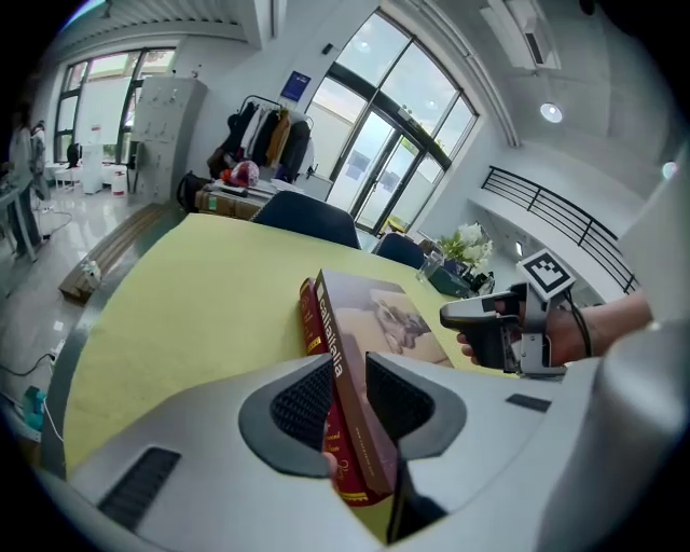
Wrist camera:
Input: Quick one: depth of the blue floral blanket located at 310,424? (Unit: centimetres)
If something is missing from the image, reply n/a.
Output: n/a
Input: So is point 395,297 further from the camera than 60 centimeters, would you say?
Output: no
Input: Compare the depth of point 290,157 and point 265,236; which is closer to the camera?
Output: point 265,236
Input: I want to know how far the red book located at 316,322 is from the camera. (Unit: centimetres)
If something is missing from the image, reply n/a.
Output: 19.4
